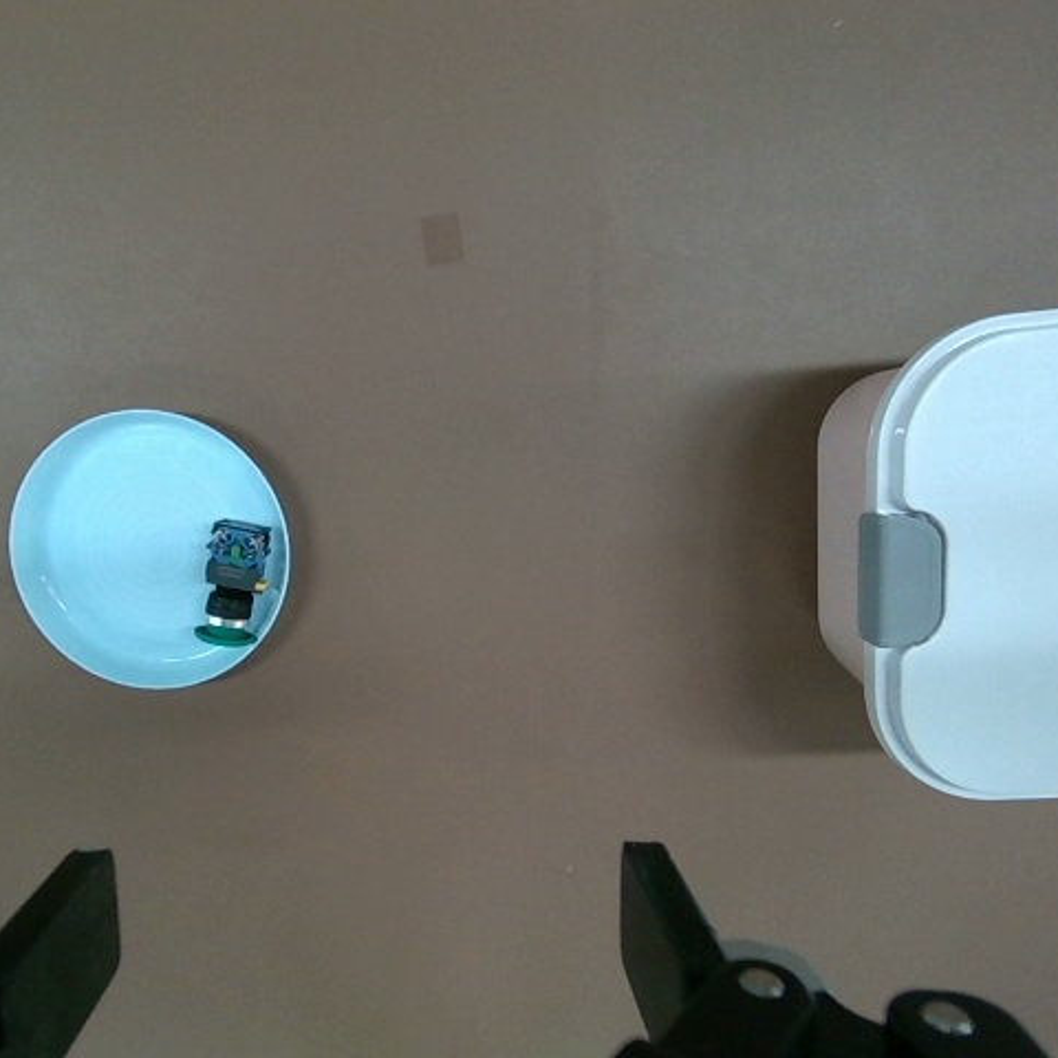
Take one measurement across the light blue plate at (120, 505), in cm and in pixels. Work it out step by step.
Physical size ≈ 18.4 cm
Opposite edges: (148, 411), (148, 688)
Size in the image = 688 − 411 = 277 px
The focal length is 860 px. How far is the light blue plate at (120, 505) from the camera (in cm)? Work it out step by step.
Distance = focal length × physical size / size in the image = 860 × 18.4 / 277 = 57.1 cm
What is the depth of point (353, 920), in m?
0.612
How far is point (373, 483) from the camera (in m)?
0.560
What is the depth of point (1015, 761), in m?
0.411
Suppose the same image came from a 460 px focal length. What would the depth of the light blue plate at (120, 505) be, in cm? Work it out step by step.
Distance = focal length × physical size / size in the image = 460 × 18.4 / 277 = 30.6 cm
